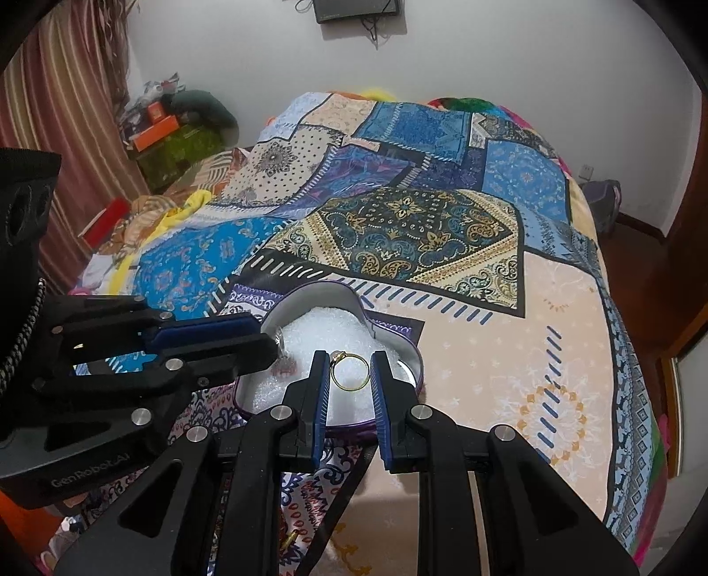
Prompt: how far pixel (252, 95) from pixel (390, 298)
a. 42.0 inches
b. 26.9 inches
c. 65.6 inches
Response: c

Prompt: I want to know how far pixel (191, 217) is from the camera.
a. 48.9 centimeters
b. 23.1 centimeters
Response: a

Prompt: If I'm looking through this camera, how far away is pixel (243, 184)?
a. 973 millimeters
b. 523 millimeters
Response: b

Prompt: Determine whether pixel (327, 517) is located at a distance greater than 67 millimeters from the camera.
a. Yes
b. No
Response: a

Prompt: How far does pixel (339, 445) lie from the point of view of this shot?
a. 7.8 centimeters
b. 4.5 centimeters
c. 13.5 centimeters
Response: c

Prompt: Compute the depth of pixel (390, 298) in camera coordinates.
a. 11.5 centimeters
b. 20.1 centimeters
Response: b

